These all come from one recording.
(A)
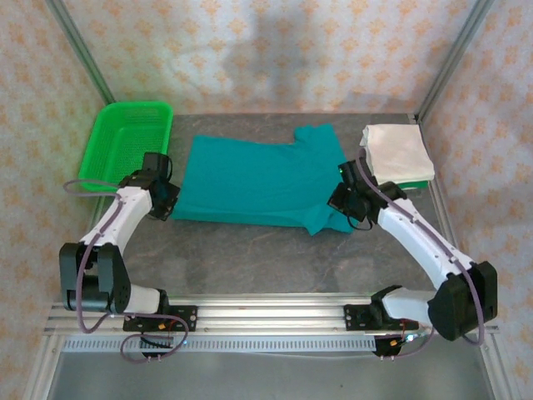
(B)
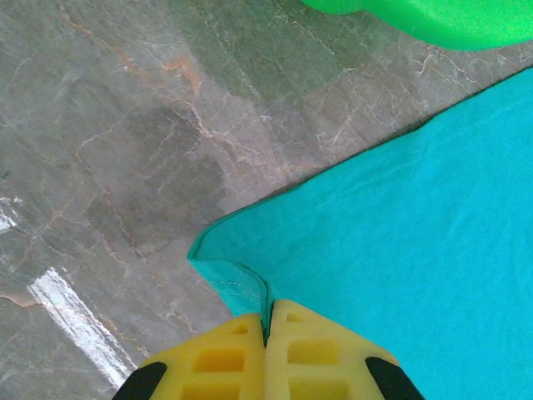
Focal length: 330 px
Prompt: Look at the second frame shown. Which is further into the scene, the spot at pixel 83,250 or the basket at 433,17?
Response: spot at pixel 83,250

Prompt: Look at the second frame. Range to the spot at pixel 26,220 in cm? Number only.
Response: 15.0

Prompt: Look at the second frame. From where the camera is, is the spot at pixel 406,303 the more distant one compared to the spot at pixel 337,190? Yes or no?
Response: Yes

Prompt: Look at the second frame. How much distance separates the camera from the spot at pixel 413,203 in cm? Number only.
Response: 20.5

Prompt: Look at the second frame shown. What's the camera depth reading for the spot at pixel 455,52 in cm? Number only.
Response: 19.4

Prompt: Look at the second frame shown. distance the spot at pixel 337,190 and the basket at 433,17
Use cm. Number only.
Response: 11.5

